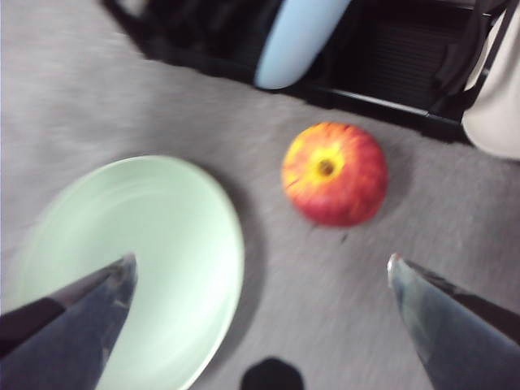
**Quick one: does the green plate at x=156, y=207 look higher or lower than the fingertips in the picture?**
higher

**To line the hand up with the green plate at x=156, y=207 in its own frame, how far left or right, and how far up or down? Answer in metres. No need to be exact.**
0.10 metres left; 0.06 metres down

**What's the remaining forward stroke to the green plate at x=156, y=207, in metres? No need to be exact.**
0.19 metres

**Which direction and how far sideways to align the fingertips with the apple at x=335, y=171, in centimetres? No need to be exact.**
4 centimetres right

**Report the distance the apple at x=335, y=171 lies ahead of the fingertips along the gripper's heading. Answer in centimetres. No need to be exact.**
11 centimetres

